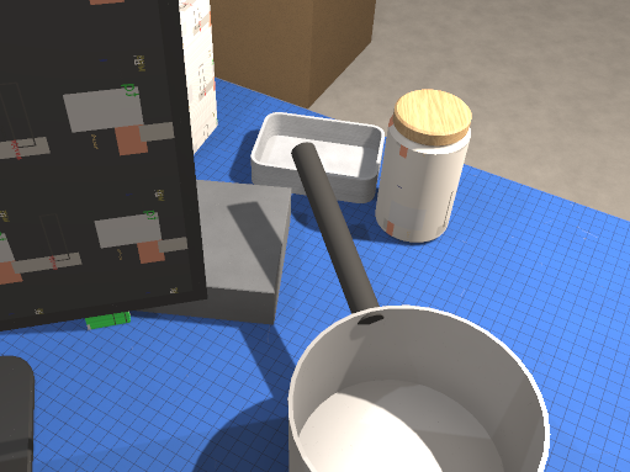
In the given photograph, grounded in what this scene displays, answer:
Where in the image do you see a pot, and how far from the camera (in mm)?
[406, 420], 564 mm

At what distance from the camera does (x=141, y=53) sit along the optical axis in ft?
1.06

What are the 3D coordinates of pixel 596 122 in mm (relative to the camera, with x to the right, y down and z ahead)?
(795, -321, 2067)

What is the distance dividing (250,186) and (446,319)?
0.25 m

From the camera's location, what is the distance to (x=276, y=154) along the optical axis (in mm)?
791

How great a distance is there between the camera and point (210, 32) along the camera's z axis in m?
0.74

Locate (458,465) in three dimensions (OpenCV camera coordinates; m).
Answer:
(0.108, 0.173, 0.540)

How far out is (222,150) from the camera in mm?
796

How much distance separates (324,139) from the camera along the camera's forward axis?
0.81 meters

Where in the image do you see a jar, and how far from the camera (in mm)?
(422, 164), 632 mm

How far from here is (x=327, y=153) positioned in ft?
2.61

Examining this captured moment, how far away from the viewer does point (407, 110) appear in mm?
633

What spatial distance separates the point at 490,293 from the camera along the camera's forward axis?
0.67m

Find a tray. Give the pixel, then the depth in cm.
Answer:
[333,149], 80.1 cm
